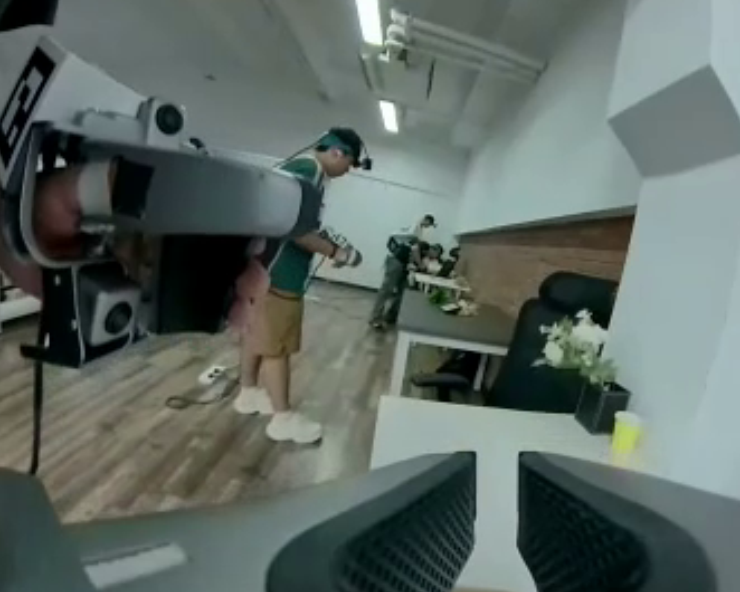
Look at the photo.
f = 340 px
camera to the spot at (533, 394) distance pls 3.7 feet
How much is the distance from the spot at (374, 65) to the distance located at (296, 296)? 9.2 feet
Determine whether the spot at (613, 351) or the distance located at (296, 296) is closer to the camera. the spot at (613, 351)
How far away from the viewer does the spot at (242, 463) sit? 5.1 feet
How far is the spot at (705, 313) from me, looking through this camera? 1.5 feet
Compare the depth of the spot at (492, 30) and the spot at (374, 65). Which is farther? the spot at (374, 65)
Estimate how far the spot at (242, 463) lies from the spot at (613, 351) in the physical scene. 5.3 feet
